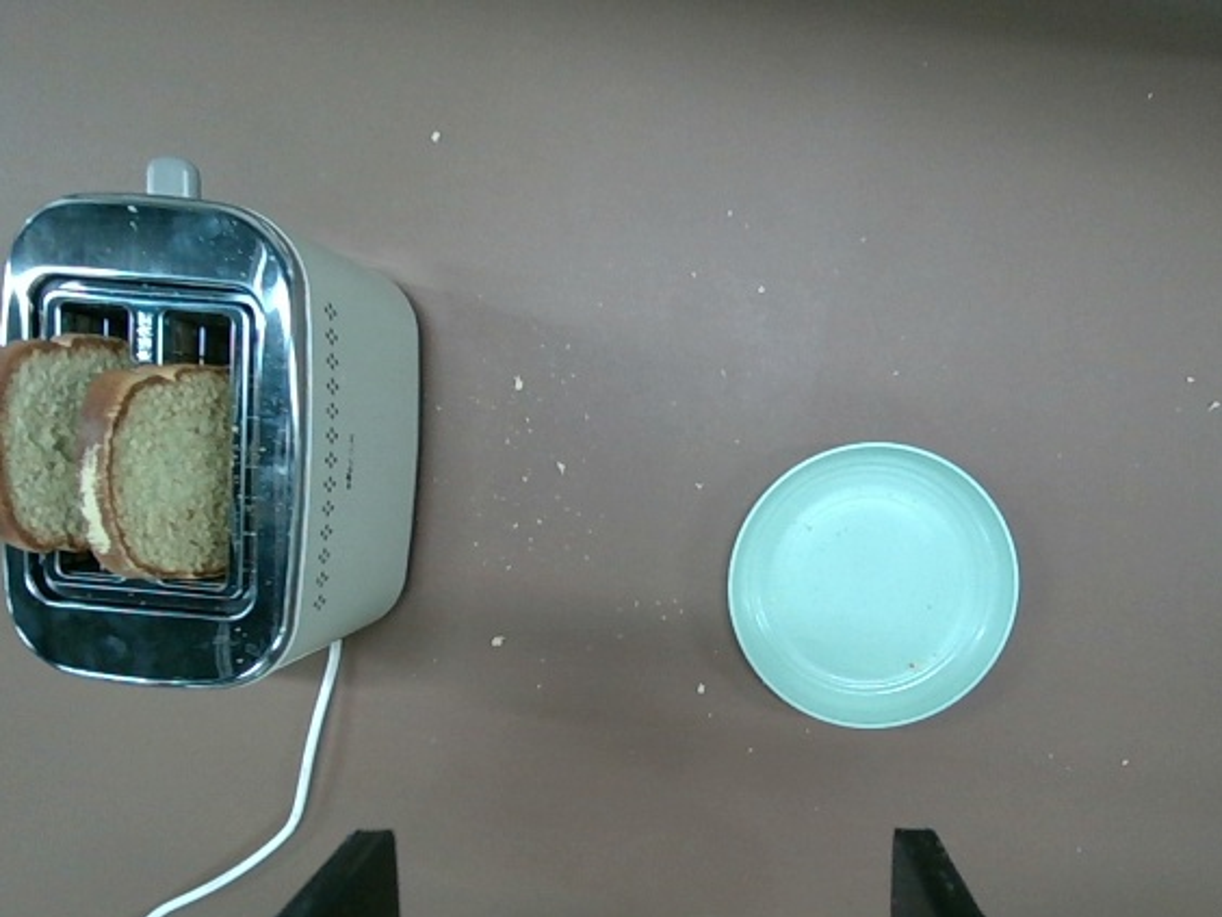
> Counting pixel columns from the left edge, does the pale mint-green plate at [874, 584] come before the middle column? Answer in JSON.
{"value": "no"}
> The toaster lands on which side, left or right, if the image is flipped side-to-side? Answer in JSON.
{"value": "right"}
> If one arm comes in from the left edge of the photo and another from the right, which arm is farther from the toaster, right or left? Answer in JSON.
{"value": "right"}
